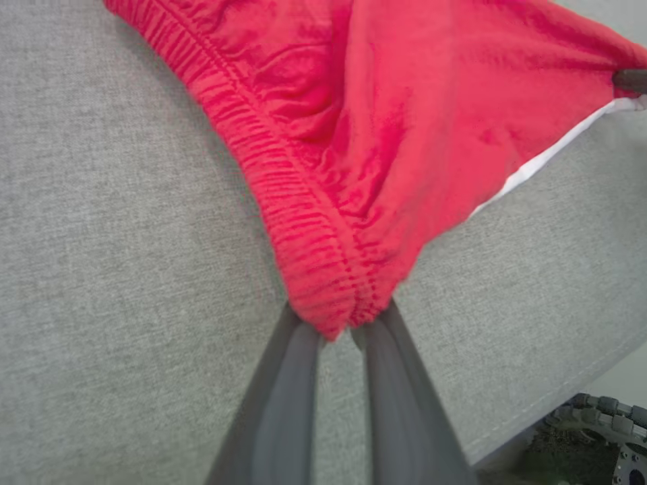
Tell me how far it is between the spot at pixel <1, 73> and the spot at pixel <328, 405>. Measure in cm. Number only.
18.3
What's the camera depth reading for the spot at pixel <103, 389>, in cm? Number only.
10.6
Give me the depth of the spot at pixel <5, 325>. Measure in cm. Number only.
10.2
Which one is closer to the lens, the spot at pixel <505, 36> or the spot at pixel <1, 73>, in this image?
spot at pixel <1, 73>
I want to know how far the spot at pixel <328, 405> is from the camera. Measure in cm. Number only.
12.5
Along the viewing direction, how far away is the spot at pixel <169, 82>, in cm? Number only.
14.0
